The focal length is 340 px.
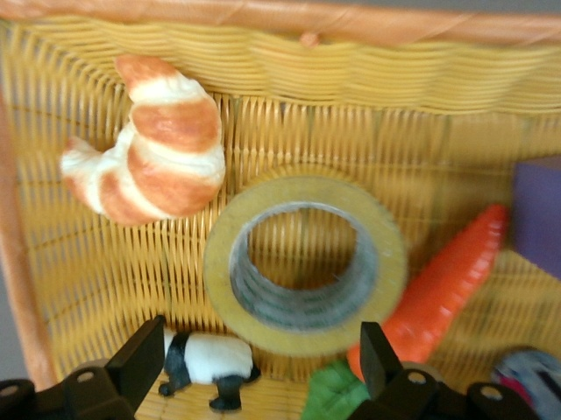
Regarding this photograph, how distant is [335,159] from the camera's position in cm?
21.9

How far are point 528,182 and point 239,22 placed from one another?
0.609 feet

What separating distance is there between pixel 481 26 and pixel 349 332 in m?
0.169

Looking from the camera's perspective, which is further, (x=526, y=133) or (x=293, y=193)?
(x=526, y=133)

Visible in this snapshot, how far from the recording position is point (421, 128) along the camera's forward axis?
0.210 metres

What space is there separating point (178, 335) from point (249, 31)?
0.203 metres

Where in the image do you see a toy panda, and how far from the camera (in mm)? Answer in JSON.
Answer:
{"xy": [211, 360], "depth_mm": 236}

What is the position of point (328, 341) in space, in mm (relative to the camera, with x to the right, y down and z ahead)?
(27, 78, 207)

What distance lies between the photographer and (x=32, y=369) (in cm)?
20.7

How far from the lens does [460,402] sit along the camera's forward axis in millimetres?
101

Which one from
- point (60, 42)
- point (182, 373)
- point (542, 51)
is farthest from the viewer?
point (182, 373)

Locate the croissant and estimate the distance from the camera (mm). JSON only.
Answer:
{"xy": [157, 153], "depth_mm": 177}

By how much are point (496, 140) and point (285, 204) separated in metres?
0.138

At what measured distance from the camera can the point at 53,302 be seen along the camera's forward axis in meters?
0.209

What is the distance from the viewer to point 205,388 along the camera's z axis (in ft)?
0.826

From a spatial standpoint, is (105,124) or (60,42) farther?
(105,124)

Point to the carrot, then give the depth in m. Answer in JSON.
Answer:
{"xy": [451, 284], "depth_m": 0.206}

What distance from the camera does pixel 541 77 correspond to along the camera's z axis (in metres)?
0.165

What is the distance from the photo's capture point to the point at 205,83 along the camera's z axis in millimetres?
201

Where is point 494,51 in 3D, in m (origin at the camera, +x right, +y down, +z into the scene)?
(0.094, -0.073, 0.150)
